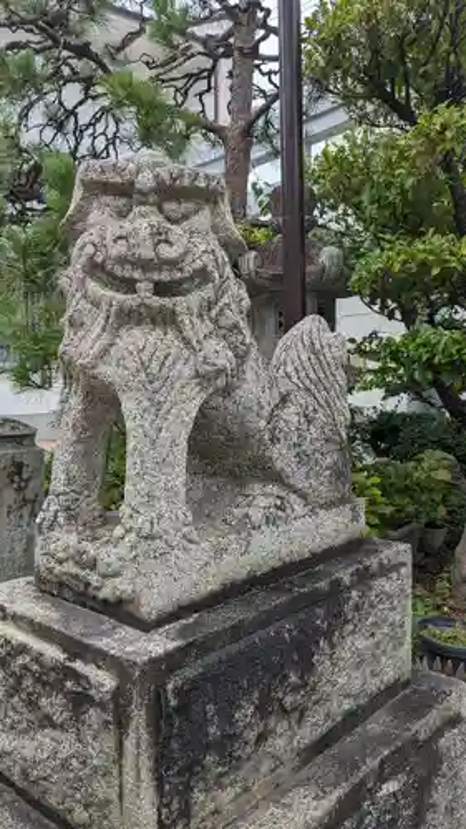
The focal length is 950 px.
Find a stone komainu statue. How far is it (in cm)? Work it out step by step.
Pixel: (183, 405)
Edges: (146, 153), (209, 591)
Span in the image = √((209 − 146)² + (591 − 153)²) = 443 px
Actual span ≈ 75.0 cm
Depth = focal length × actual span ÷ span in the image = 950 × 75.0 ÷ 443 = 160.8 cm
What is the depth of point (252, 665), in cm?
151.4
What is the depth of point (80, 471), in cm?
167.3
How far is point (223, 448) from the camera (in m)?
1.736
